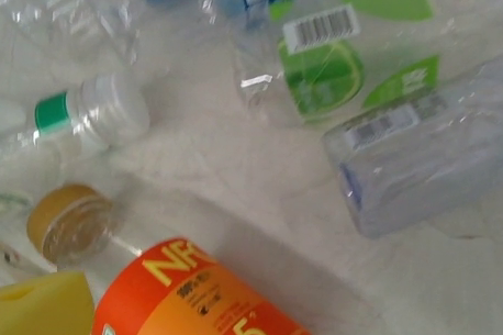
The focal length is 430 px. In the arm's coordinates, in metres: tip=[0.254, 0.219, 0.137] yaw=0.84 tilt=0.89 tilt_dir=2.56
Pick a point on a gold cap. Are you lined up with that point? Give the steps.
Gold cap: pixel (68, 218)
Spot straight below the gripper: (352, 307)
Offset right in the image ≈ -0.135 m
Offset up in the image ≈ 0.041 m
Image right, in the arm's axes = (cos(yaw), sin(yaw)) = (cos(0.84), sin(0.84)) = (0.667, 0.745)
Image up, in the arm's axes = (-sin(yaw), cos(yaw)) = (-0.745, 0.667)
Move = offset right * image right + offset up * image up = -0.135 * (0.667, 0.745) + 0.041 * (-0.745, 0.667) = (-0.121, -0.073) m
New position = tip + move = (0.254, 0.219) + (-0.121, -0.073) = (0.133, 0.146) m
Distance to move = sqrt((-0.121)^2 + (-0.073)^2) = 0.141 m
Lined up (within 0.02 m)? 0.141 >= 0.02, so no
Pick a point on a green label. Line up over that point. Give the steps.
Green label: pixel (358, 45)
Spot straight below the gripper: (352, 307)
Offset right in the image ≈ 0.013 m
Offset up in the image ≈ 0.108 m
Image right, in the arm's axes = (cos(yaw), sin(yaw)) = (cos(0.84), sin(0.84)) = (0.667, 0.745)
Image up, in the arm's axes = (-sin(yaw), cos(yaw)) = (-0.745, 0.667)
Move = offset right * image right + offset up * image up = 0.013 * (0.667, 0.745) + 0.108 * (-0.745, 0.667) = (-0.072, 0.082) m
New position = tip + move = (0.254, 0.219) + (-0.072, 0.082) = (0.182, 0.301) m
Distance to move = sqrt((-0.072)^2 + 0.082^2) = 0.109 m
Lined up already (within 0.02 m)? 0.109 >= 0.02, so no
